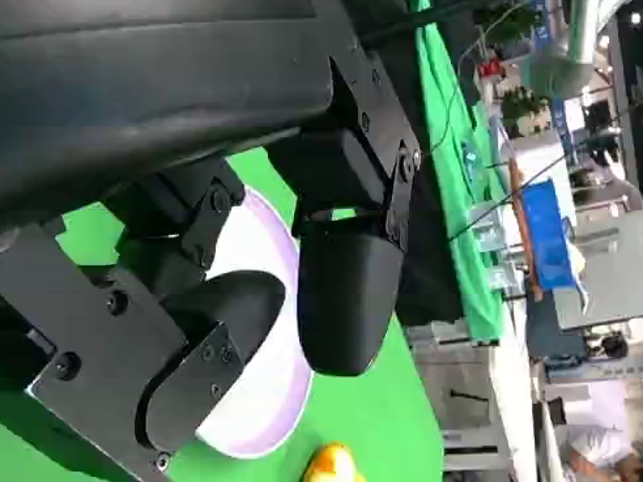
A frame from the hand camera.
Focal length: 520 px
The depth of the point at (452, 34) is 1.12 metres.
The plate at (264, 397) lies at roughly 0.40 metres from the camera.
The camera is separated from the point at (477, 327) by 1.09 metres.
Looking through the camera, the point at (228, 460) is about 0.35 metres away.
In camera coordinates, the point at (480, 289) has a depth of 1.06 metres.
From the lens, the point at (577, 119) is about 4.44 metres away.
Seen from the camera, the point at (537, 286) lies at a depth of 1.12 metres.
